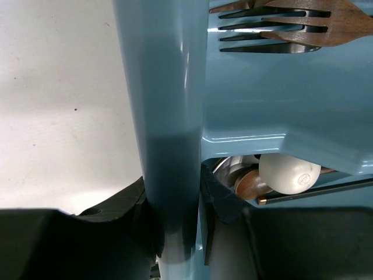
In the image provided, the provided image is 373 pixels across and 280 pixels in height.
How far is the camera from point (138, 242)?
74 millimetres

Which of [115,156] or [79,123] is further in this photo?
[115,156]

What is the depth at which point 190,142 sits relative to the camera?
0.075 meters

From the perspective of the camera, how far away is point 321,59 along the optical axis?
15.4 centimetres

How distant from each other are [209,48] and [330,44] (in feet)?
0.242

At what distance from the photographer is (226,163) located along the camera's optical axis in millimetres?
185

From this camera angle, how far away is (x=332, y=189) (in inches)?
8.95

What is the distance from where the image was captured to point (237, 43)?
0.463 ft

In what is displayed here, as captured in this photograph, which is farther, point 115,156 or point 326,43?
point 115,156

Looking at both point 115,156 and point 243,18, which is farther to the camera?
point 115,156

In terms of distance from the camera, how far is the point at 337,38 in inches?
5.41

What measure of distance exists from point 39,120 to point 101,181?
0.079 m

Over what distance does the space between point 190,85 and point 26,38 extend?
12.9cm

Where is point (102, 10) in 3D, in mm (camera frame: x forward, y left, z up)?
(130, 50, 76)

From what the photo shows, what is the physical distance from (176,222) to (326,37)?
0.138m

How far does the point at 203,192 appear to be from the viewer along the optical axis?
0.095 meters

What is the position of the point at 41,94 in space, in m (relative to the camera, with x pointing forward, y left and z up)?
(0.159, 0.104, 0.034)
